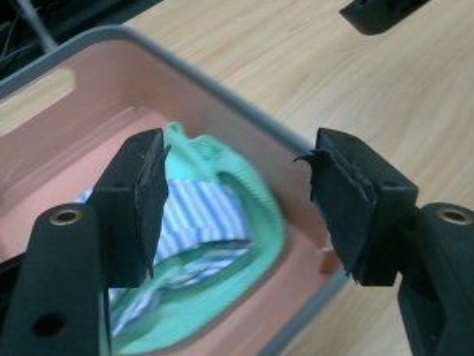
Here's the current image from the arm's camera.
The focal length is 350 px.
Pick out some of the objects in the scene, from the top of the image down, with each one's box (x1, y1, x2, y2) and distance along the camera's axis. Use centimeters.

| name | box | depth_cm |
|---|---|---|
| green cloth | [113, 123, 285, 354] | 22.1 |
| blue white striped cloth | [112, 180, 251, 337] | 24.4 |

